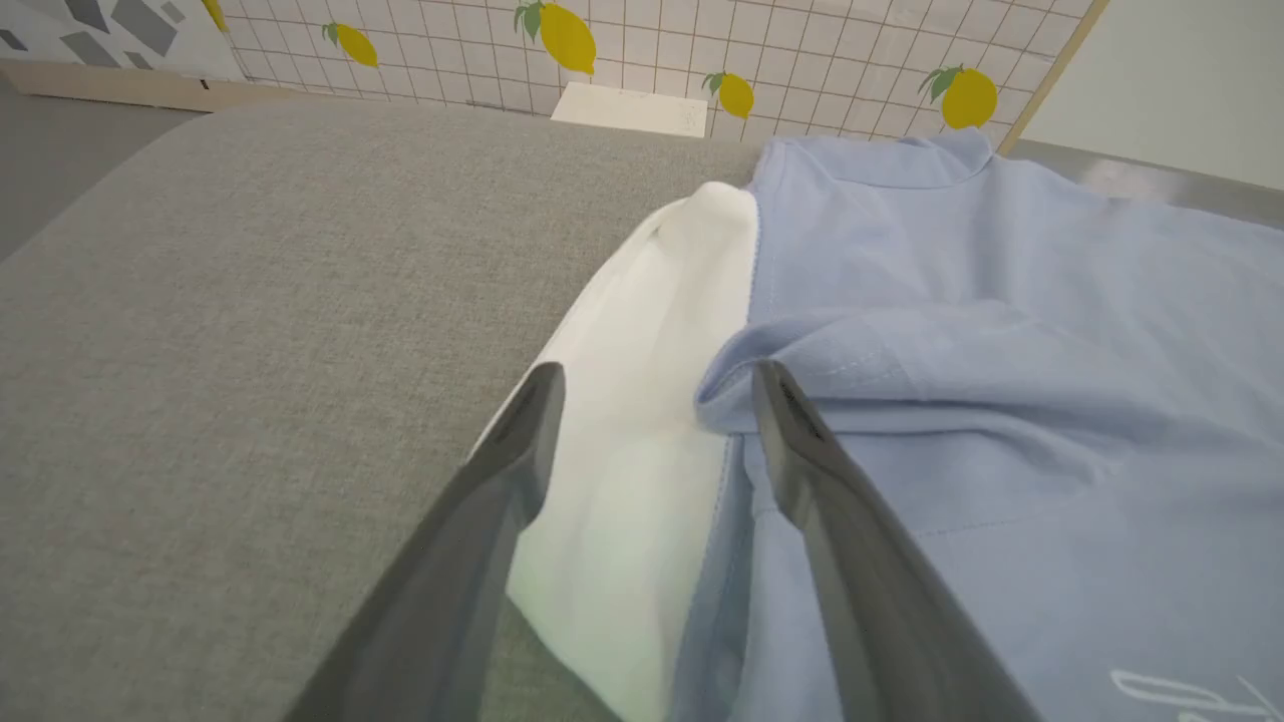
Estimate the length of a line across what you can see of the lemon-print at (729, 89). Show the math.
Real span ≈ 7.9 cm
Edge pixels: (713, 73), (750, 110)
Apparent span = sqrt((750 - 713)^2 + (110 - 73)^2) = 52 px
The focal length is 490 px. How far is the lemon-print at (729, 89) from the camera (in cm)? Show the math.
Distance = focal length * real span / apparent span = 490 * 7.9 / 52 = 74.4 cm
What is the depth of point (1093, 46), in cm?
74.1
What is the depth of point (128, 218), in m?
0.23
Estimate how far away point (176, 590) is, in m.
0.13
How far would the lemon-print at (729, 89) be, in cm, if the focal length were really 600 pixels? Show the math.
Distance = focal length * real span / apparent span = 600 * 7.9 / 52 = 91.2 cm
